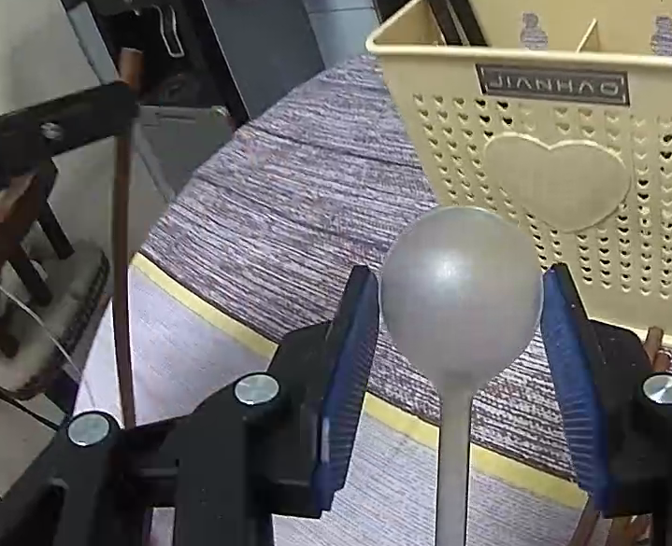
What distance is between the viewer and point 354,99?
0.497 metres

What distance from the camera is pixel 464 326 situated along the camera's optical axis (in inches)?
4.72

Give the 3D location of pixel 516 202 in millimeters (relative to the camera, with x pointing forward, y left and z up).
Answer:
(221, -72, 28)

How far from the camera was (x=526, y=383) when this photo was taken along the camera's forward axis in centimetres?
25.6

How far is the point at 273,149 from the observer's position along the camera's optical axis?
1.585 feet

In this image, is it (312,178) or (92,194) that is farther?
(92,194)

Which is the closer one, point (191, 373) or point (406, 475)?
point (406, 475)

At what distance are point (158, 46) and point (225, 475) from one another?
41.94 inches

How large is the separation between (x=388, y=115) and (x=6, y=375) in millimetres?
531

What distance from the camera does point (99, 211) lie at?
1150 mm

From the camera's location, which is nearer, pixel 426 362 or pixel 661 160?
pixel 426 362

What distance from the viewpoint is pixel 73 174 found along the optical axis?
3.564ft

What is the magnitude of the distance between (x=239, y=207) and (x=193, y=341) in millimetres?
124

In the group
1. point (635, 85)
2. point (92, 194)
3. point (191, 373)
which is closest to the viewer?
point (635, 85)

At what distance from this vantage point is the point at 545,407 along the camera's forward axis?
0.244 m

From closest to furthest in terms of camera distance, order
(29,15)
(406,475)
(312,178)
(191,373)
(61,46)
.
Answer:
(406,475) < (191,373) < (312,178) < (29,15) < (61,46)

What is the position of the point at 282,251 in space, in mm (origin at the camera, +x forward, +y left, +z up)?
(385, 36, 14)

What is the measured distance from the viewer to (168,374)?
34.6 cm

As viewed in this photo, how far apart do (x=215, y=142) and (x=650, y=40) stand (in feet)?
3.110

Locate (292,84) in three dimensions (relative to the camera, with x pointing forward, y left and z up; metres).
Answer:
(1.088, 0.093, 0.364)

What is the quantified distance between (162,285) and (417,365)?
0.317 metres

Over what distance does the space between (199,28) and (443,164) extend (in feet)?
2.628

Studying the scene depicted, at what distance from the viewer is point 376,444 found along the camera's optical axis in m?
0.266
